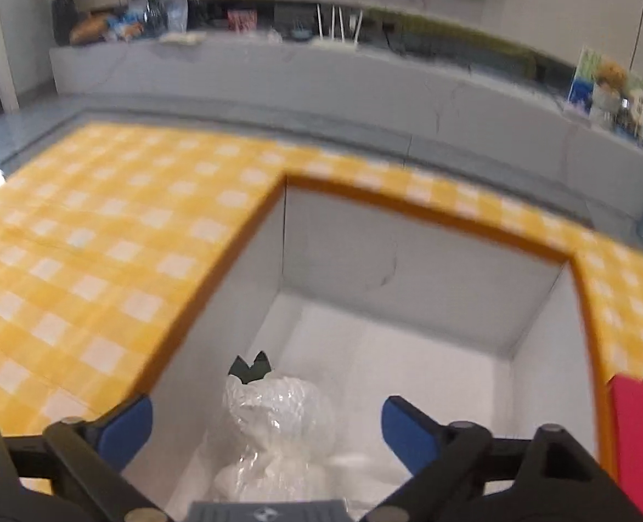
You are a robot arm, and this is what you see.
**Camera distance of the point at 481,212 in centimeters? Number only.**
46.2

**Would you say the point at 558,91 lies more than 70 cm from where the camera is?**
Yep.

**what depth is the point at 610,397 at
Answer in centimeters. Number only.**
15.7

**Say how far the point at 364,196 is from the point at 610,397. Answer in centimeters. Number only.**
18.8

